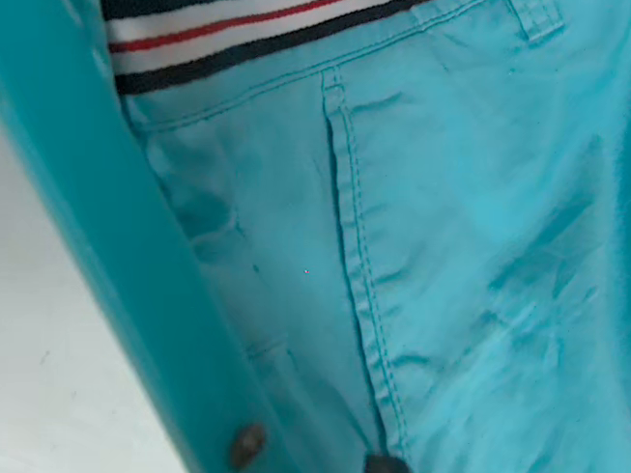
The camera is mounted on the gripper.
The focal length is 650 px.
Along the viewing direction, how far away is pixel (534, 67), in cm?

20.2 centimeters

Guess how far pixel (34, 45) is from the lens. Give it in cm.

7.3 centimeters

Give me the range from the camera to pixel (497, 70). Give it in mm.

198 millimeters

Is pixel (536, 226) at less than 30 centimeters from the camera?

yes

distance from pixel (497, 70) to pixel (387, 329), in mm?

82 millimeters

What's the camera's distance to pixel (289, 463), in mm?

88 millimeters

